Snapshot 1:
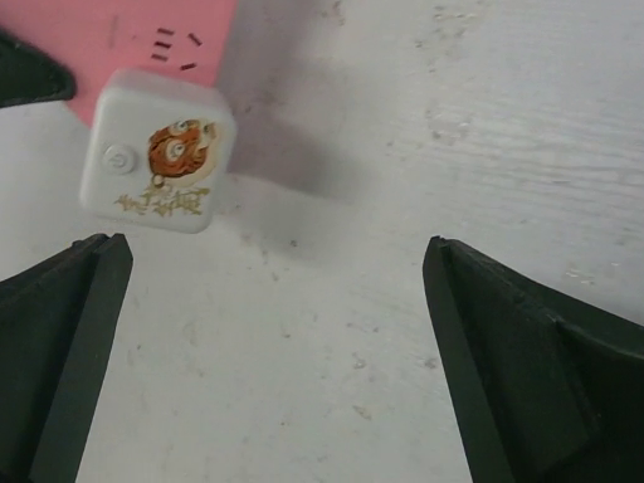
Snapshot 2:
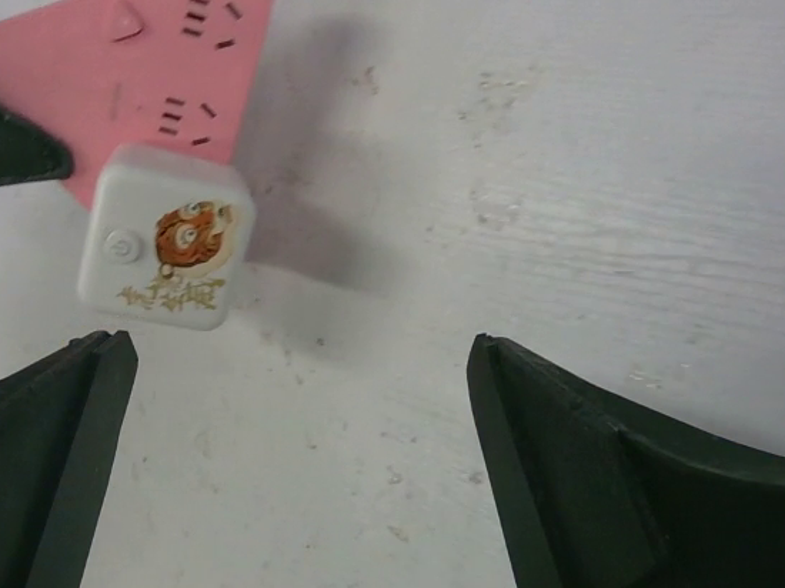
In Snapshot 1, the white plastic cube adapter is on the left.
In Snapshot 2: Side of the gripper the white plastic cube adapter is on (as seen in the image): left
